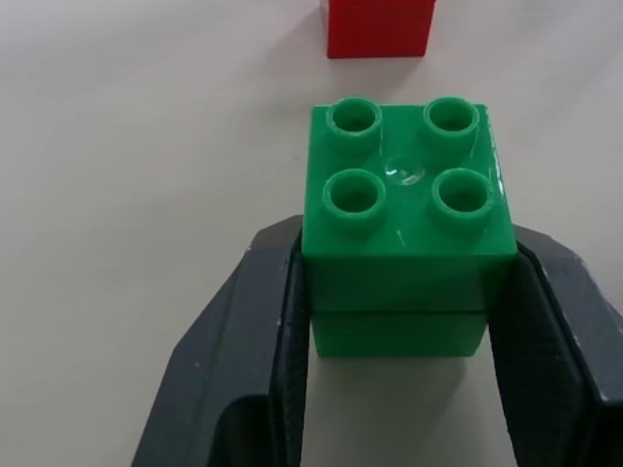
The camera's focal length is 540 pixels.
A grasp on the green cube at (403,222) requires a jaw opening of about 1.2 inches.
Measured end to end, the green cube at (403,222) is approximately 1.7 inches.
